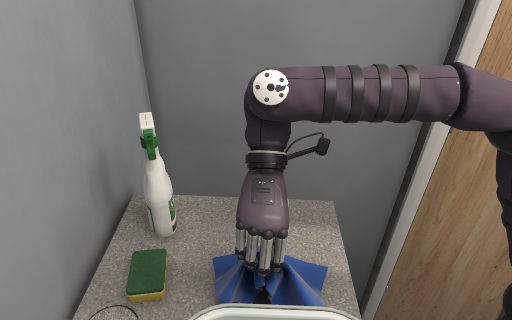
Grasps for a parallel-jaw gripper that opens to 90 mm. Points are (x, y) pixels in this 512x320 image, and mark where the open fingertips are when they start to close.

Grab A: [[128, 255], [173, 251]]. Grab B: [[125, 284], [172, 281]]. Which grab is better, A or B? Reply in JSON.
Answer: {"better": "B", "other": "slips"}

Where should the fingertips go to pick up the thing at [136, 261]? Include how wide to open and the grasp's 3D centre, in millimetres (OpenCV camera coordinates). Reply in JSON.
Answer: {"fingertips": [[125, 280], [172, 275]], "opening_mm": 86, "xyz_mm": [-201, 223, 644]}

